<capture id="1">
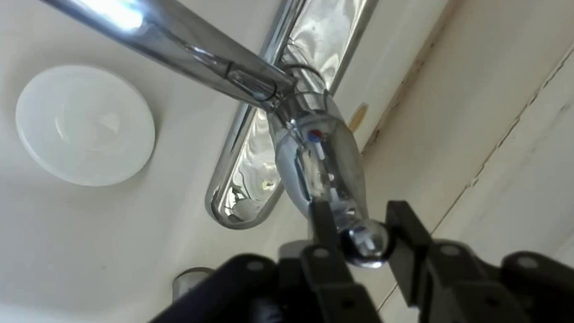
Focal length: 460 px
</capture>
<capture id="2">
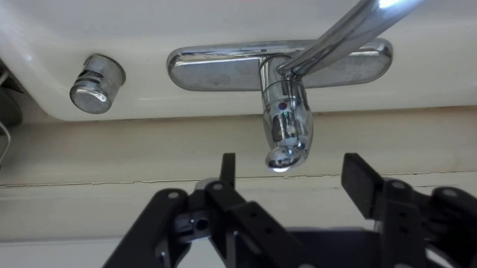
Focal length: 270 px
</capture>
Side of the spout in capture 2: right.
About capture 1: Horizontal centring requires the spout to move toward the right.
